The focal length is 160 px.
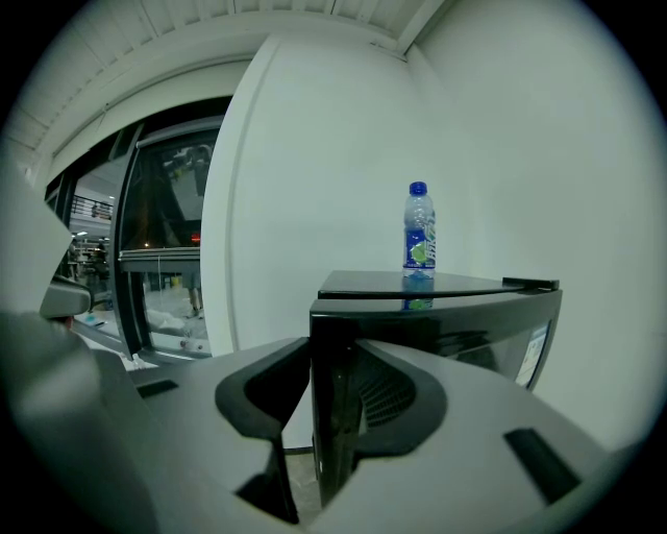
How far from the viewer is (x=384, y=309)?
11.6 centimetres

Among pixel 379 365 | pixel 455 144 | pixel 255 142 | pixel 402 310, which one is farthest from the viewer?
pixel 455 144

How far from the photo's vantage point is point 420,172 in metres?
0.59

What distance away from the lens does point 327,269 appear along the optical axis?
20.44 inches

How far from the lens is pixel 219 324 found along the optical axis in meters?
0.44

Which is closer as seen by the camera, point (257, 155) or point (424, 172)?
point (257, 155)

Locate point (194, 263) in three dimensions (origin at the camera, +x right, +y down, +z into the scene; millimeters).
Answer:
(-600, -1, 542)

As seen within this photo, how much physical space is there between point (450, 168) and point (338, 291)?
86.2 cm

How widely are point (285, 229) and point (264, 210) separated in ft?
0.32

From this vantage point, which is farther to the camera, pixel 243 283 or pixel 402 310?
pixel 243 283

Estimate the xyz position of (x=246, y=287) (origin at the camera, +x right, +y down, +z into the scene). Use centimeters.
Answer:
(-28.9, 7.7, 47.3)

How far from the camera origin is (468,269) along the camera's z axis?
1.820 ft

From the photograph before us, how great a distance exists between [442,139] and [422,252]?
807 millimetres

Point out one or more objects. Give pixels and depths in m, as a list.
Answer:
- fridge door (447, 343): 0.115 m

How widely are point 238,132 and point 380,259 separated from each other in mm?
715

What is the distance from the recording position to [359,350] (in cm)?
9.9

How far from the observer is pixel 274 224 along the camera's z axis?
1.592ft

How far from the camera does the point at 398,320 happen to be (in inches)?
4.35
